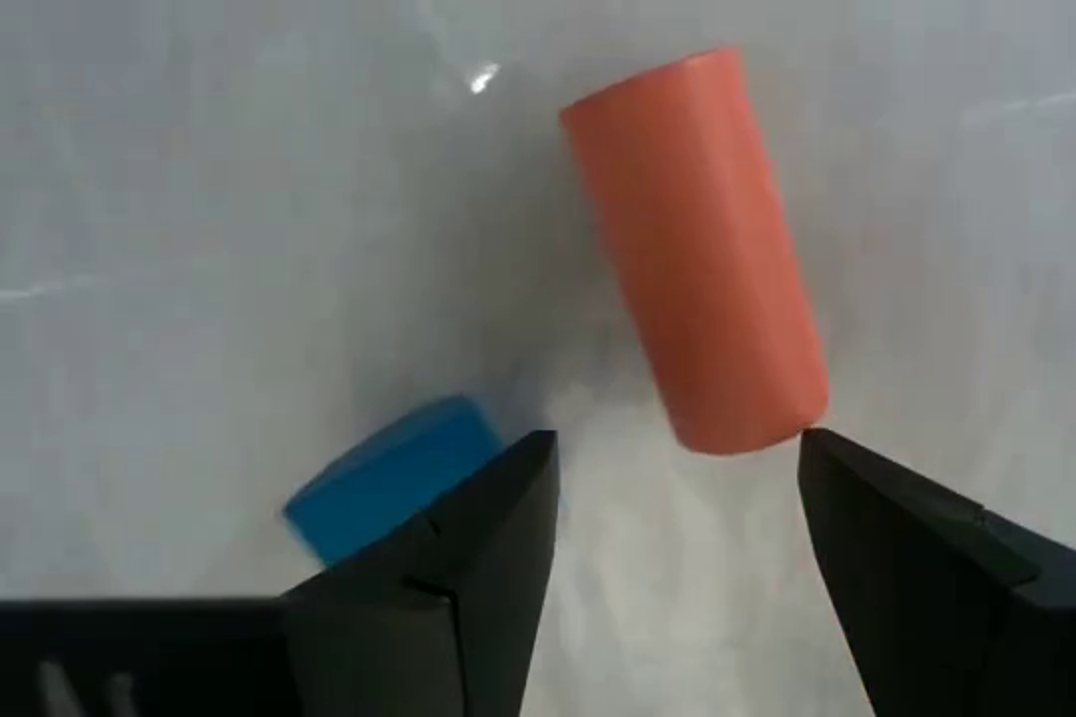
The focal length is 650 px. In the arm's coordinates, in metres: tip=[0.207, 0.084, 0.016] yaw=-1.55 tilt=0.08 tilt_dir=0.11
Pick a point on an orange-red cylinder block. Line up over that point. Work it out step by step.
Orange-red cylinder block: at (696, 251)
Going straight down, the gripper lands at: (694, 451)
Error right in the picture ≈ -0.001 m
Error up in the picture ≈ 0.035 m
Picture right, in the arm's axes = (cos(yaw), sin(yaw)) = (cos(-1.55), sin(-1.55)) = (0.021, -1.000)
Picture up, in the arm's axes = (-sin(yaw), cos(yaw)) = (1.000, 0.021)
Move = error right × picture right + error up × picture up = -0.001 × (0.021, -1.000) + 0.035 × (1.000, 0.021) = (0.035, 0.002) m
Goal = tip + move = (0.207, 0.084) + (0.035, 0.002) = (0.242, 0.086) m
Length of the move = √(0.035² + 0.002²) = 0.035 m
Lined up already (within 0.02 m)? 0.035 ≥ 0.02, so no
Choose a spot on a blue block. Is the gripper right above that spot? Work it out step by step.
Blue block: at (389, 475)
Going straight down, the gripper lands at: (694, 451)
Error right in the picture ≈ -0.053 m
Error up in the picture ≈ -0.004 m
Picture right, in the arm's axes = (cos(yaw), sin(yaw)) = (cos(-1.55), sin(-1.55)) = (0.021, -1.000)
Picture up, in the arm's axes = (-sin(yaw), cos(yaw)) = (1.000, 0.021)
Move = error right × picture right + error up × picture up = -0.053 × (0.021, -1.000) + (-0.004) × (1.000, 0.021) = (-0.005, 0.053) m
Goal = tip + move = (0.207, 0.084) + (-0.005, 0.053) = (0.202, 0.137) m
Length of the move = √((-0.005)² + 0.053²) = 0.053 m
Lined up (within 0.02 m)? 0.053 ≥ 0.02, so no
